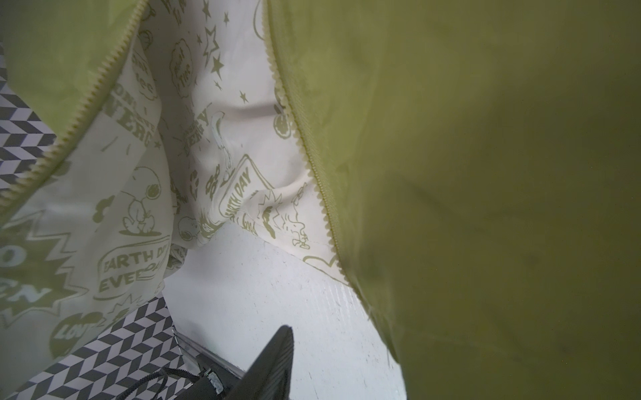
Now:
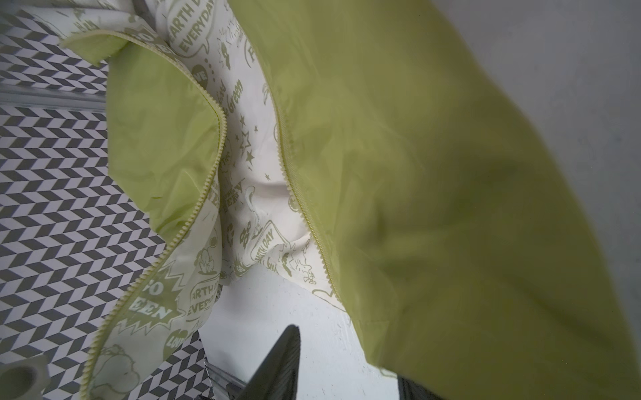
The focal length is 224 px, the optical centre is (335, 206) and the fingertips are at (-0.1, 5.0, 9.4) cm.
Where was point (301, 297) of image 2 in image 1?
[287, 266]
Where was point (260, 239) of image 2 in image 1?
[232, 184]
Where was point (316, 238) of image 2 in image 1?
[319, 180]
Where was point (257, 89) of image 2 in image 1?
out of view
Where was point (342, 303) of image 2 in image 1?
[347, 277]
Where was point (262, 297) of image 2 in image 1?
[235, 263]
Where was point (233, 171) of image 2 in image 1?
[194, 92]
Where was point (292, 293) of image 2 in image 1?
[275, 260]
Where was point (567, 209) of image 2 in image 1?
out of view
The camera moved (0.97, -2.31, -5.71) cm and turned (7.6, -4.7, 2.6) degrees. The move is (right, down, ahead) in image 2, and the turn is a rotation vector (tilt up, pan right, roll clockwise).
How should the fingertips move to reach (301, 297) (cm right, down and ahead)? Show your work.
Same point in image 1: (287, 266)
Lens distortion: small
Corrected for the turn = (287, 266) rotated by (-7.6, 4.7, -2.6) degrees = (308, 300)
Disparity in x = 308 - 301 = 7 px, too small to triangulate
Depth: about 23.1 cm
Right of the camera: about -3.5 cm
Down from the camera: about 8.8 cm
Offset = (right, down, depth) - fingertips = (-3.5, 8.8, 23.1) - (-0.1, 5.0, 9.4) = (-3.4, 3.8, 13.7) cm
Between the fingers? no
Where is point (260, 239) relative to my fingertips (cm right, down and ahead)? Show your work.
Same point in image 1: (232, 184)
Lens distortion: small, but non-square pixels can throw off triangulation
Depth: about 21.2 cm
Right of the camera: about -7.1 cm
Down from the camera: about 2.9 cm
Offset = (right, down, depth) - fingertips = (-7.1, 2.9, 21.2) - (-0.1, 5.0, 9.4) = (-7.0, -2.1, 11.8) cm
Between the fingers? no
